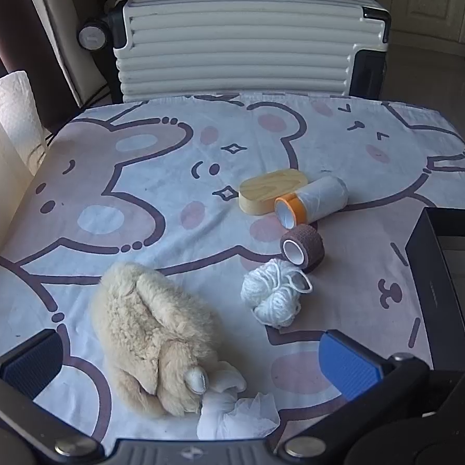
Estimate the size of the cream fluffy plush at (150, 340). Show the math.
True span ≈ 11.1 cm
Opposite edges: (127, 404), (172, 283)
Span in pixels = √((172 - 127)² + (404 - 283)²) = 129 px
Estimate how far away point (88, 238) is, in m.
0.476
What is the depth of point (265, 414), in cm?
28.8
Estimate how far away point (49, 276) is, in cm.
44.5
